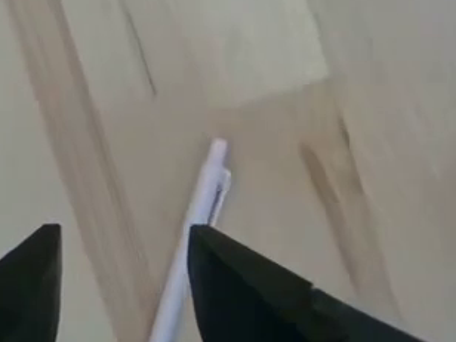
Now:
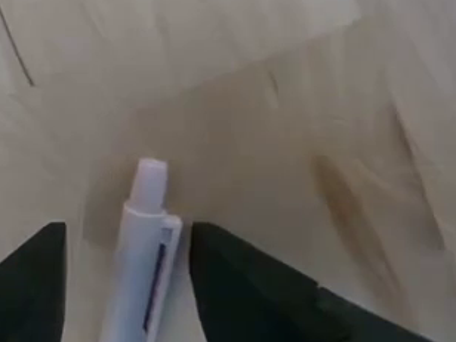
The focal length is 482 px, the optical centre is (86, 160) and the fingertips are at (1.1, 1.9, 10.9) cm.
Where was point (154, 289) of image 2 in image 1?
[212, 213]
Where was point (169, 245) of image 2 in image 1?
[223, 185]
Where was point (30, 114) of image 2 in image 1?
[152, 110]
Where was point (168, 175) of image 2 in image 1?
[227, 148]
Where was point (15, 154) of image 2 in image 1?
[141, 130]
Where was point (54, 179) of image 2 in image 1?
[162, 144]
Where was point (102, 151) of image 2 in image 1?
[190, 131]
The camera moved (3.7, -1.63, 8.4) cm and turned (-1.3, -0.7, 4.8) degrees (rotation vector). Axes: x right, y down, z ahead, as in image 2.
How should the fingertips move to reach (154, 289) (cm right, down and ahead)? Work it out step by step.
In image 1: (212, 213)
Lens distortion: small
Corrected for the turn = (212, 213) rotated by (1.3, 0.7, -4.8) degrees = (222, 191)
Parallax in y = 191 - 289 = -98 px
Pixels from centre = 191 - 160 = 31 px
Depth = (focal length * move down - pixels from centre * move ahead) / parallax = (482 * (-1.63) - 31 * 8.4) / (-98) = (-785.66 - 260.4) / (-98) = -1046.06 / (-98) = 10.7 cm
Right of the camera = (x - centre x) * depth / focal length = (154 - 86) * 10.7 / 482 = 1.5 cm
Down from the camera = (y - centre y) * depth / focal length = (289 - 160) * 10.7 / 482 = 2.9 cm
Offset = (right, down, depth) - fingertips = (1.5, 2.9, 10.7) - (1.1, 1.9, 10.9) = (0.4, 1.0, -0.2) cm
Between the fingers? yes
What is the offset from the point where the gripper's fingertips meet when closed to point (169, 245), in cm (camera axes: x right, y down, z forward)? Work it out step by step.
In image 1: (223, 185)
Lens distortion: small
Corrected for the turn = (223, 185) rotated by (1.3, 0.7, -4.8) degrees = (230, 162)
Parallax in y = 162 - 245 = -83 px
Pixels from centre = 162 - 160 = 2 px
Depth = (focal length * move down - pixels from centre * move ahead) / parallax = (482 * (-1.63) - 2 * 8.4) / (-83) = (-785.66 - 16.8) / (-83) = -802.46 / (-83) = 9.7 cm
Right of the camera = (x - centre x) * depth / focal length = (169 - 86) * 9.7 / 482 = 1.7 cm
Down from the camera = (y - centre y) * depth / focal length = (245 - 160) * 9.7 / 482 = 1.7 cm
Offset = (right, down, depth) - fingertips = (1.7, 1.7, 9.7) - (1.1, 1.9, 10.9) = (0.6, -0.2, -1.2) cm
Between the fingers? yes
